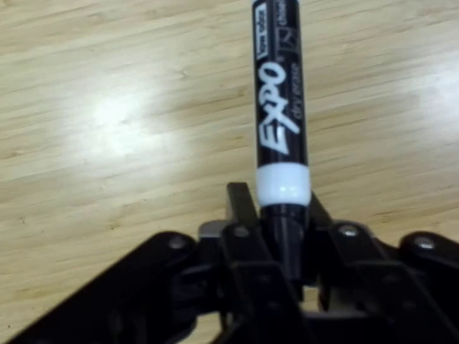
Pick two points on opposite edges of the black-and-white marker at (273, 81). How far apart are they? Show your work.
Physical size ≈ 1.6 cm
Edge pixels: (255, 83), (303, 80)
Apparent size = sqrt((303 - 255)^2 + (83 - 80)^2) = 48 px
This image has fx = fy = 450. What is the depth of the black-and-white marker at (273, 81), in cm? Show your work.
Depth = focal length * physical size / apparent size = 450 * 1.6 / 48 = 15.0 cm
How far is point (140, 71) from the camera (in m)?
0.327
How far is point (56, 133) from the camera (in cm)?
33.2
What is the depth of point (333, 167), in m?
0.331
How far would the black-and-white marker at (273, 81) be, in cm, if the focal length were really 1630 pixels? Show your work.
Depth = focal length * physical size / apparent size = 1630 * 1.6 / 48 = 54.3 cm
